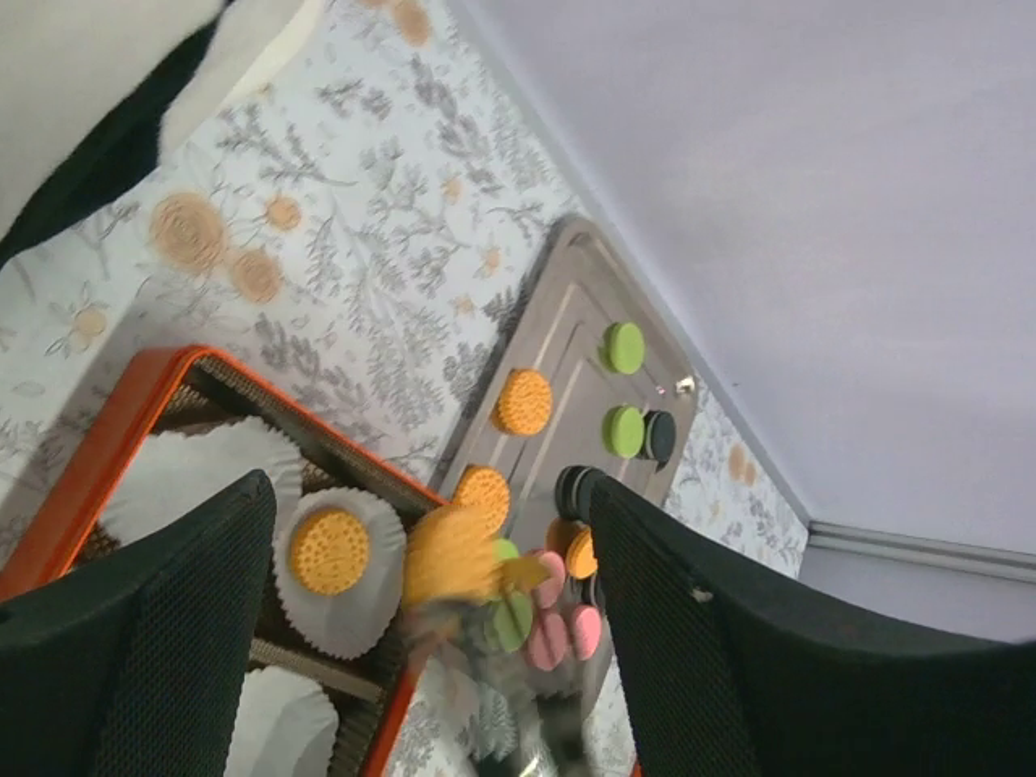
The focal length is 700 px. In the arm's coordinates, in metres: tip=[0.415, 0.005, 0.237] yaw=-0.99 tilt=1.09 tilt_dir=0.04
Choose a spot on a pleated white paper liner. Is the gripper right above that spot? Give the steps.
Pleated white paper liner: at (342, 622)
Spot straight below the gripper: (125, 438)
Gap right in the picture ~ 0.133 m
Gap up in the picture ~ -0.113 m
Picture right, in the arm's axes = (cos(yaw), sin(yaw)) = (cos(-0.99), sin(-0.99)) = (0.549, -0.836)
Picture up, in the arm's axes = (-sin(yaw), cos(yaw)) = (0.836, 0.549)
Move = gap right * picture right + gap up * picture up = 0.133 * (0.549, -0.836) + (-0.113) * (0.836, 0.549) = (-0.021, -0.173) m
Target = tip + move = (0.415, 0.005) + (-0.021, -0.173) = (0.394, -0.168) m
Length of the move = sqrt((-0.021)**2 + (-0.173)**2) = 0.174 m
Lined up (within 0.02 m)? 0.174 >= 0.02, so no
